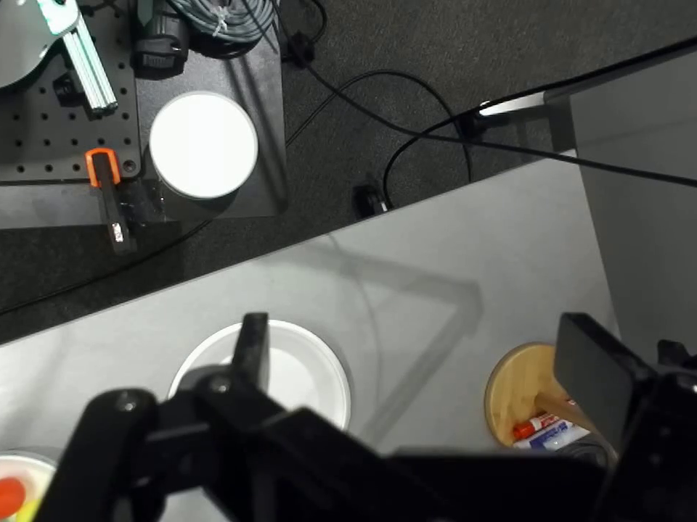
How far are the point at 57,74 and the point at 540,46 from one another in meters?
1.57

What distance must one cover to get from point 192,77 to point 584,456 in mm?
737

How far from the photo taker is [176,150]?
506 mm

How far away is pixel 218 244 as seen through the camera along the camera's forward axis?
1394mm

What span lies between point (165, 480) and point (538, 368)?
0.74m

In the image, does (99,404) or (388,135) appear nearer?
(99,404)

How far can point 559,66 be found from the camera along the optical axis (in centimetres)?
174.7

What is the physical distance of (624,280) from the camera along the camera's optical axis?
3.927 feet

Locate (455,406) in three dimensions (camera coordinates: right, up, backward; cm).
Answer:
(14.6, -20.0, -74.5)

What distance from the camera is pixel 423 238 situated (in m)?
0.72

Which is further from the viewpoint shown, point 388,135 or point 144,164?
point 388,135

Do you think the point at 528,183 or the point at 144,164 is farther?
the point at 528,183

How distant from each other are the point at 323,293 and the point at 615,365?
0.55 m

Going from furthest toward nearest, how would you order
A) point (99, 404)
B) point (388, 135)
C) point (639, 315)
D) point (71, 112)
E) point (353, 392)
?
point (388, 135) > point (639, 315) > point (353, 392) > point (71, 112) > point (99, 404)

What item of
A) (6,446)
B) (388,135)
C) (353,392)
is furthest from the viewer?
(388,135)

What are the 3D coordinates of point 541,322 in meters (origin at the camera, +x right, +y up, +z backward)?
(0.276, -0.089, -0.789)

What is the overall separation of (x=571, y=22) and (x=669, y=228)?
0.96 m

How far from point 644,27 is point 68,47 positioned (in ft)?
6.30

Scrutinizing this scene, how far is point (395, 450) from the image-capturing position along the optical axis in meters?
0.71

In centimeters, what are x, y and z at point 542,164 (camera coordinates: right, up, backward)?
(27.4, 13.8, -78.1)

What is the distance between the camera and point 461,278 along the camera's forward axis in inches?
29.25

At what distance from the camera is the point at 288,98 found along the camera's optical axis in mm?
1452

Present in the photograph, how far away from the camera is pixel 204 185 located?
517 millimetres
